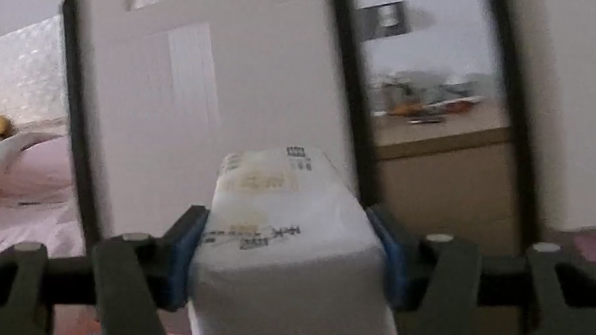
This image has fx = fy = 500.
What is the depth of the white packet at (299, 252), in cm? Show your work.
Real size ~ 4.1 cm
Endpoints: (200, 243), (384, 261)
Apparent size = sqrt((384 - 200)**2 + (261 - 243)**2) = 185 px
Distance from the camera = focal length * real size / apparent size = 500 * 4.1 / 185 = 11.1 cm
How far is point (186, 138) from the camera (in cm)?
48.5
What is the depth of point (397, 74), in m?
1.262
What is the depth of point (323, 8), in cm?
43.6
